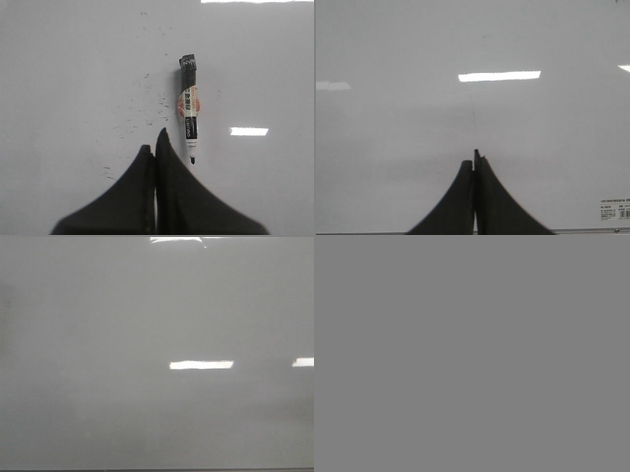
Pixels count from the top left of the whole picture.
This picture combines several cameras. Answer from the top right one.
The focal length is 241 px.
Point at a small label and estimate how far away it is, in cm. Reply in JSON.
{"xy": [614, 208], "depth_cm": 29.9}
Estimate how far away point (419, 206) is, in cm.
30.9
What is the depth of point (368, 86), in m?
0.309
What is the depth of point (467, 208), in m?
0.074
